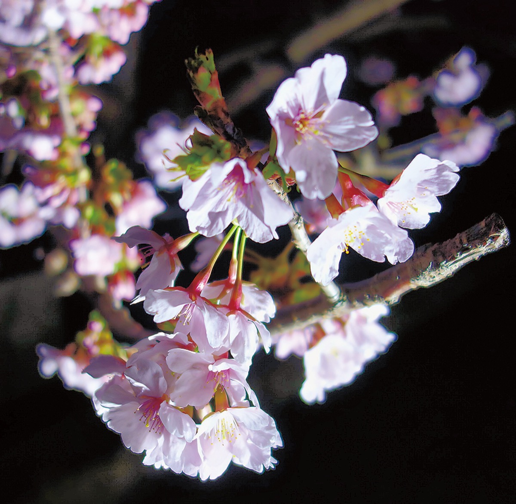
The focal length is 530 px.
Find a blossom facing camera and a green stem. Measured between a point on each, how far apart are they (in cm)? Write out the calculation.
Blossom facing camera: pixel (317, 124), depth ≈ 12.2 cm
Green stem: pixel (209, 267), depth ≈ 14.7 cm
Gap across the image ≈ 4.3 cm
Depth gap = 14.7 - 12.2 = 2.5 cm
Total distance = sqrt(gap across the image^2 + depth gap^2) = sqrt(4.3^2 + 2.5^2) = 5.0 cm
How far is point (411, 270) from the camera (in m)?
0.163
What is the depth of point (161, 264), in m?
0.144
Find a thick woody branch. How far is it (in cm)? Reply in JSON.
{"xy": [402, 276], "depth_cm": 16.9}
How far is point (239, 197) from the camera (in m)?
0.124
